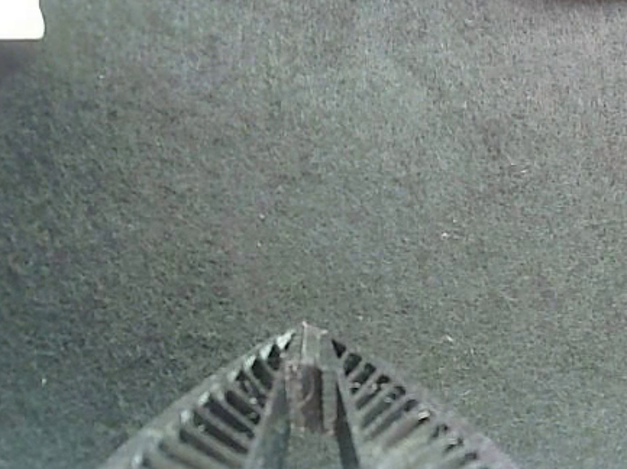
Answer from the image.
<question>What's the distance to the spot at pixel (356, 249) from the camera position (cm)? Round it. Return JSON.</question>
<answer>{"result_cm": 16}</answer>
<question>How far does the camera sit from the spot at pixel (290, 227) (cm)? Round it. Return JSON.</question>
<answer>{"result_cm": 16}</answer>
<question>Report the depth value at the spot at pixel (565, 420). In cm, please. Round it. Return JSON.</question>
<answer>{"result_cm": 16}</answer>
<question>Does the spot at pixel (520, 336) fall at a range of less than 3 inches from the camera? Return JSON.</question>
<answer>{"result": false}</answer>
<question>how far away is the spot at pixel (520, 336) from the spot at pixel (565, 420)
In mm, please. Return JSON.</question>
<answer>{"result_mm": 23}</answer>
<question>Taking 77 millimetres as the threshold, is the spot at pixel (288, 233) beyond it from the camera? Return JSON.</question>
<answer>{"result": true}</answer>
